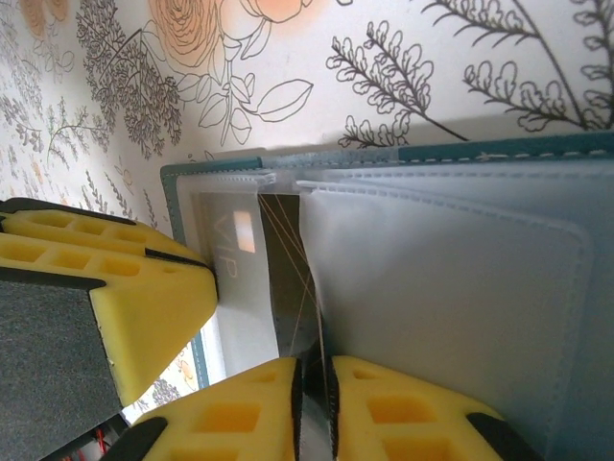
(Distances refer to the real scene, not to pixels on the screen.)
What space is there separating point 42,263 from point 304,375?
7.1 centimetres

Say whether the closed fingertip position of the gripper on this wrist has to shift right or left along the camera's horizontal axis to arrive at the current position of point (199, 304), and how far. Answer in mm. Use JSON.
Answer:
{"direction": "left", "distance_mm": 36}

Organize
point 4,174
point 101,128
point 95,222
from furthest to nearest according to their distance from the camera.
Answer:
point 4,174
point 101,128
point 95,222

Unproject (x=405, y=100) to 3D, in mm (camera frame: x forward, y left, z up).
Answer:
(71, -18, 25)

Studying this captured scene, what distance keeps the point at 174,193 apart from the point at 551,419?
129mm

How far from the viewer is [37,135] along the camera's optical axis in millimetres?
258

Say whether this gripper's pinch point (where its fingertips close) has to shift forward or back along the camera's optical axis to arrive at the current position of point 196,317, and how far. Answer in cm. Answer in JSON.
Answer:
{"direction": "forward", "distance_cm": 2.4}

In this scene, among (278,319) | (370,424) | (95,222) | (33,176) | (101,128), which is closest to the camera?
(370,424)

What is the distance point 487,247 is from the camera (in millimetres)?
62

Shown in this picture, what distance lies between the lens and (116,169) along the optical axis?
0.178 meters

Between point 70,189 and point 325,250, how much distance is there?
22.7 cm

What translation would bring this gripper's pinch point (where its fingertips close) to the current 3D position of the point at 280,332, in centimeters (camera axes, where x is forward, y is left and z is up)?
(1.1, 0.9, 0.7)

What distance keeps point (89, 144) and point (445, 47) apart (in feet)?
0.623

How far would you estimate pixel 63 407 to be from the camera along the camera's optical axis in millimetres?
94

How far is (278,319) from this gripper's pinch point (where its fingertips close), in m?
0.018

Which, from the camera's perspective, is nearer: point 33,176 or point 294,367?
point 294,367

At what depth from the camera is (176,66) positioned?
11.9 cm

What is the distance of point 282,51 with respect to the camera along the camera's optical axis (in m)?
0.088

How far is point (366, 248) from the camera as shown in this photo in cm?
7.8

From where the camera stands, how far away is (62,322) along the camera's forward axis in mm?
87

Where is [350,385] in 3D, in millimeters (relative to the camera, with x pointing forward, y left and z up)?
(73, -8, -30)

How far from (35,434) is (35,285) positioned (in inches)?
1.64

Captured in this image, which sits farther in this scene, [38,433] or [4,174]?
[4,174]

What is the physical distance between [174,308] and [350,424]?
0.066 m

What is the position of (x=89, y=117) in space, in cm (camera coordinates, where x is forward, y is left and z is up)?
(18.2, 10.8, 5.5)

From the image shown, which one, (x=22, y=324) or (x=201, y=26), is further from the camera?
(x=201, y=26)

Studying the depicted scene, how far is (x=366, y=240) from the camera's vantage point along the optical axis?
0.256ft
